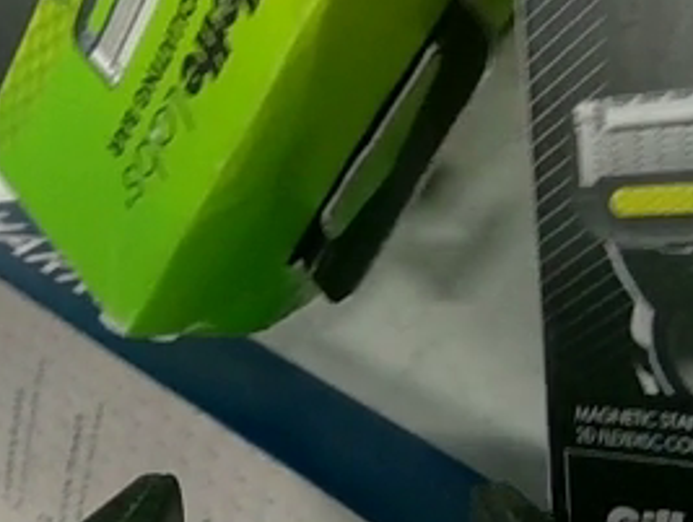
From the viewpoint of this photo, point (286,61) is 146 mm away.
From the viewpoint of this photo, point (73,40) is 173 mm away.
From the viewpoint of this photo, point (224,367) is 211 mm away.
From the viewpoint of this photo, point (333,110) is 157 mm away.
From the viewpoint of this photo, point (624,458) is 118 mm away.
From the viewpoint of this photo, point (73,305) is 222 mm away.
